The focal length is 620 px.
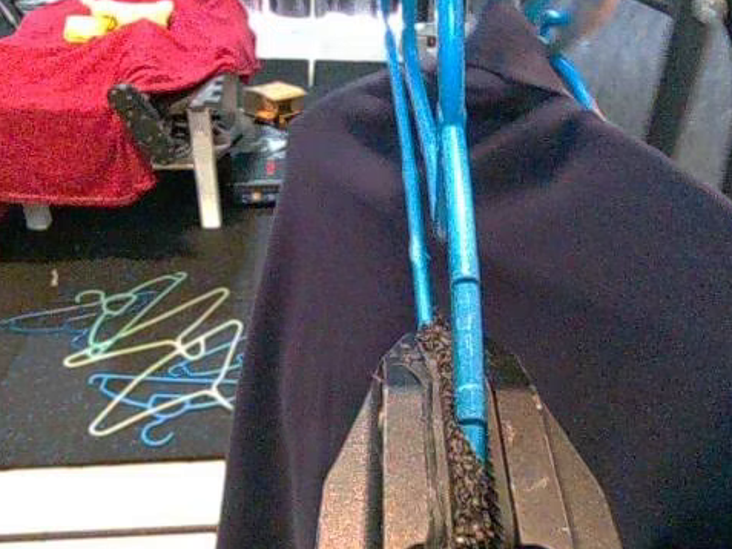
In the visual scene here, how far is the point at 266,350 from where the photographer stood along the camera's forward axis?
42.1cm

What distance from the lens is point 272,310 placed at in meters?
0.403

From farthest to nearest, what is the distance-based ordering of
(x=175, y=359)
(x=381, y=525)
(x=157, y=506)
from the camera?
(x=175, y=359) > (x=157, y=506) > (x=381, y=525)

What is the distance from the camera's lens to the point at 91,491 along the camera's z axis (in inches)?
39.27

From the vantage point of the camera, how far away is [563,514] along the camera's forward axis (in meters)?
0.069

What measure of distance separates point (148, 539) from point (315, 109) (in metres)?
0.838

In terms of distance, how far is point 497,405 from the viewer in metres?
0.081

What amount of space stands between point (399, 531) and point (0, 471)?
3.807 feet

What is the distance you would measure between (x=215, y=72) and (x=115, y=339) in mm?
633

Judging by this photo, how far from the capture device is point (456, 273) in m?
0.099

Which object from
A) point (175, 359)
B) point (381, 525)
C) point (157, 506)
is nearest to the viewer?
point (381, 525)

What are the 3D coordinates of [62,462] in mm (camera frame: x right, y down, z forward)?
(-498, 309, 1034)

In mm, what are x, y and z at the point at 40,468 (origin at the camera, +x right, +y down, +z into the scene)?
(-528, 316, 1025)

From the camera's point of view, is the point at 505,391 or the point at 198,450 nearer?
the point at 505,391

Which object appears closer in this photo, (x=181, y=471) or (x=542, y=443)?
(x=542, y=443)

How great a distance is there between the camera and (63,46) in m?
1.378

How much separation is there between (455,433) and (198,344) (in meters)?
1.253

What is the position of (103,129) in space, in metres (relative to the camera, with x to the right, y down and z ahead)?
(-0.549, -0.304, 1.319)

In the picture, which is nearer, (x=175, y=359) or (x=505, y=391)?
(x=505, y=391)

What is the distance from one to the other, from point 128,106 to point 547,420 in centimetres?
128.0

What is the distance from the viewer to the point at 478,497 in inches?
2.74

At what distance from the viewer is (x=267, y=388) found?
1.431 feet

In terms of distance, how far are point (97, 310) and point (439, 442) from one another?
4.603 ft
